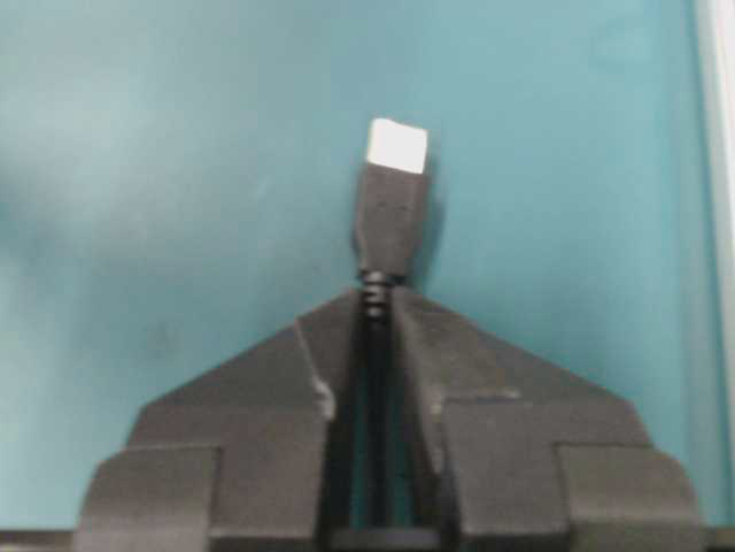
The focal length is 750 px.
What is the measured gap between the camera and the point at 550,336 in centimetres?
15.7

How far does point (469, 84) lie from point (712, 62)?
0.06m

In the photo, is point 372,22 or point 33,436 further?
point 372,22

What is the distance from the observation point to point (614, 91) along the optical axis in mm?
178

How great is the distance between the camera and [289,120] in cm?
17.0

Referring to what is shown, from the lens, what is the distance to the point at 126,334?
0.15 meters

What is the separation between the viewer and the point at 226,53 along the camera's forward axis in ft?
0.57

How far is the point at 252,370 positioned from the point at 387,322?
0.06 metres

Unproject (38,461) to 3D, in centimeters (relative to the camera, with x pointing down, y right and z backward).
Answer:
(3.3, -6.1, -14.0)

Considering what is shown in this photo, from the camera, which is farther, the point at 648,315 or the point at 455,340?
the point at 648,315

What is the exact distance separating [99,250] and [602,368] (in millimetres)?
108

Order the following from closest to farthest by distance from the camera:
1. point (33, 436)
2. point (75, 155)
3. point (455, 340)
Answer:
point (455, 340) < point (33, 436) < point (75, 155)

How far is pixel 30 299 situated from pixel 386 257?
0.07 meters

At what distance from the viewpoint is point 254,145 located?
0.17 metres

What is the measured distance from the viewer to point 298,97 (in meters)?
0.17

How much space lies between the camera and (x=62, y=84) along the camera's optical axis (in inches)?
6.64

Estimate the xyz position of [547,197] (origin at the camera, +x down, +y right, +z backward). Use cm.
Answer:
(-2.0, 4.1, -16.8)

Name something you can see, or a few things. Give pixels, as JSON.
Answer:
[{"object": "wire", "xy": [391, 214]}]
